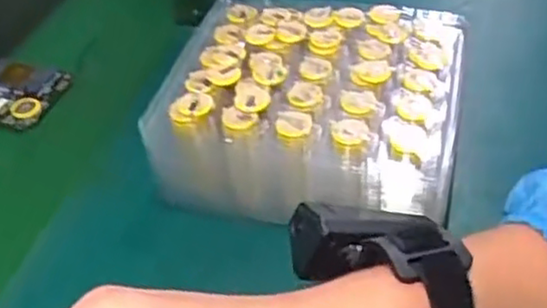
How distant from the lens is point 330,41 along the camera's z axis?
420 millimetres

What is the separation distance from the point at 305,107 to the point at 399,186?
0.068 metres

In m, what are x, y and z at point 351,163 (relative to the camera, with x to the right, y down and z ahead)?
(0.041, 0.005, 0.358)

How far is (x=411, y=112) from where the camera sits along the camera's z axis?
0.371m

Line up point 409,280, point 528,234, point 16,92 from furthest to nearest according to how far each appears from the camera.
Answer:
point 16,92 > point 528,234 > point 409,280

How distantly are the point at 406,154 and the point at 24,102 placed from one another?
31.0cm

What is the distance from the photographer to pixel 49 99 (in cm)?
53.3

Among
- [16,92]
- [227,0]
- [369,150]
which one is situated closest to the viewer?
[369,150]

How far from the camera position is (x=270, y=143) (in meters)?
0.370

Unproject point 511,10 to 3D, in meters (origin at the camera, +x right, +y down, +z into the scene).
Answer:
(0.203, -0.122, 0.570)

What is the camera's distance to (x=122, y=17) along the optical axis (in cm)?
58.1

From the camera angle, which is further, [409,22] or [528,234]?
[409,22]

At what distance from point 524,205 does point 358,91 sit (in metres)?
0.111

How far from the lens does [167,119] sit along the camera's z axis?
390 mm

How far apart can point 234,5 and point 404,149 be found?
17.1 cm

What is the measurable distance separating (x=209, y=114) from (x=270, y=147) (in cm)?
4.1

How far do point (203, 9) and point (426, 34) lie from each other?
7.50 inches

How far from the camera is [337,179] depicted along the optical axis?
0.365m

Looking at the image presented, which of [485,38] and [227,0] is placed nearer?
[227,0]

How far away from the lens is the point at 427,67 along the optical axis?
39.6 centimetres

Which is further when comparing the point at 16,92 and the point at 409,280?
the point at 16,92

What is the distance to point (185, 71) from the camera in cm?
41.9

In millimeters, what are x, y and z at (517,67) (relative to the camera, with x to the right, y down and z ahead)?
(204, -72, 560)
